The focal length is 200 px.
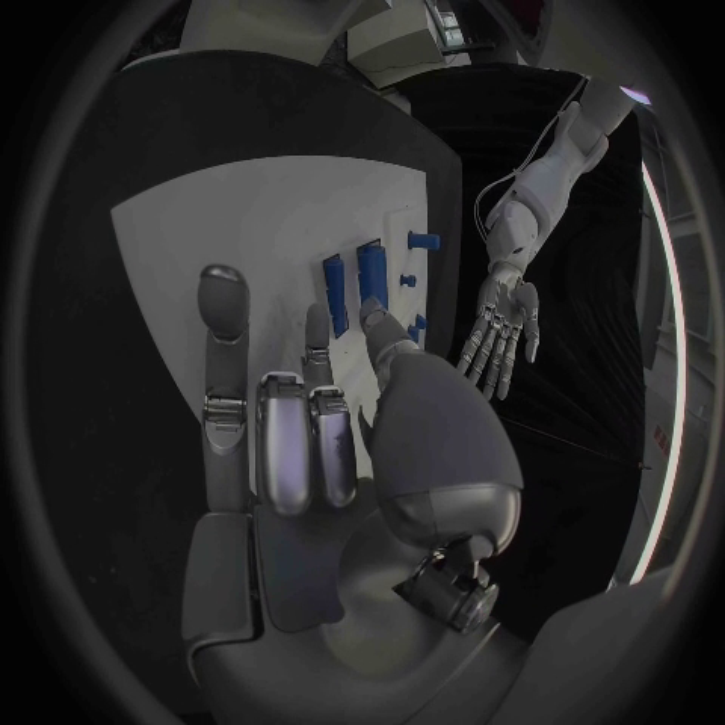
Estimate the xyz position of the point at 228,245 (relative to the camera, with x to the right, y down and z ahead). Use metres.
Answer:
(-0.075, -0.054, 0.098)

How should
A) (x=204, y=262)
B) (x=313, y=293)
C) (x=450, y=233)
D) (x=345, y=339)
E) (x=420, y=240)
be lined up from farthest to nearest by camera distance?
(x=450, y=233)
(x=420, y=240)
(x=345, y=339)
(x=313, y=293)
(x=204, y=262)

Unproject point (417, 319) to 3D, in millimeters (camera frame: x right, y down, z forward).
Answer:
(102, -57, 335)

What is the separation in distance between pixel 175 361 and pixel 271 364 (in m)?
0.07

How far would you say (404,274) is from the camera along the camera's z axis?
272 mm

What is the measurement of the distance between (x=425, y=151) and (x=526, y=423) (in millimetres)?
872

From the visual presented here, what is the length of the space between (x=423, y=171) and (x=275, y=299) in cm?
32.2

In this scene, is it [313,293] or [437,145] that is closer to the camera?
[313,293]

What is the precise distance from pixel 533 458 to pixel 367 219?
0.93 m

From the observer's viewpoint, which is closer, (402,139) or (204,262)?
(204,262)

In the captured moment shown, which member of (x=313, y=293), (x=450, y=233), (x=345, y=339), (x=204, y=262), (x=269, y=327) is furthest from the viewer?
(x=450, y=233)

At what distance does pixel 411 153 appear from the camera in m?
0.24

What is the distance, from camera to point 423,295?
36.0 centimetres

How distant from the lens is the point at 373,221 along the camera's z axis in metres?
0.20

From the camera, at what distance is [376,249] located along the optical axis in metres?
0.17

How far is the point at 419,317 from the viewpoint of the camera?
33.5 cm

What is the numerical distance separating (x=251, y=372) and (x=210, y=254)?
65 mm

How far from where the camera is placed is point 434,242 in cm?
23.8

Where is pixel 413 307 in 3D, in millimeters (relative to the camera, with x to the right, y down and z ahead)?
(92, -72, 326)

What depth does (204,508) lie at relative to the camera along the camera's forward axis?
4.25 inches

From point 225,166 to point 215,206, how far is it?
0.02m

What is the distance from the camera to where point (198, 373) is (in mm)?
97

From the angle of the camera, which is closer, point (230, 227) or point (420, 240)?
point (230, 227)
